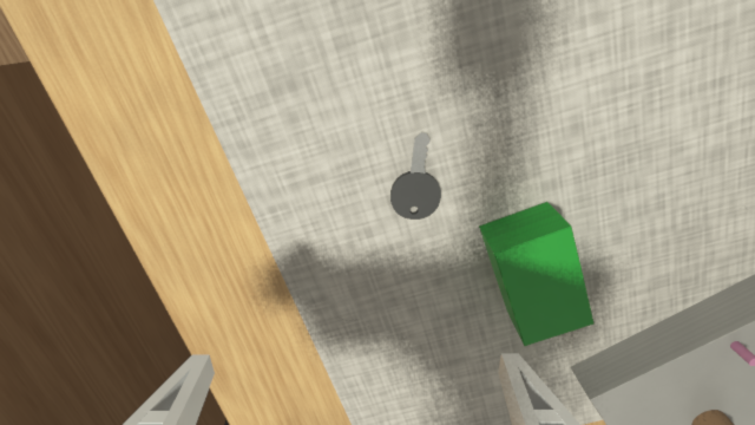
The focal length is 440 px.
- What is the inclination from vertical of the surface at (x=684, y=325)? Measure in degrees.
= 0
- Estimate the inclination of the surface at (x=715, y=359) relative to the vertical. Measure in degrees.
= 90
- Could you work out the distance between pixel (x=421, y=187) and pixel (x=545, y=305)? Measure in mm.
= 78
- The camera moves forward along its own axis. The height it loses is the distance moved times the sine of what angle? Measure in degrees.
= 66
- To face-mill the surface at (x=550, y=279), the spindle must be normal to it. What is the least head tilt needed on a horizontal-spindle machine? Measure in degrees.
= 90
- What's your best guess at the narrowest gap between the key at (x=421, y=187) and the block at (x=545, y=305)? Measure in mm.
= 24
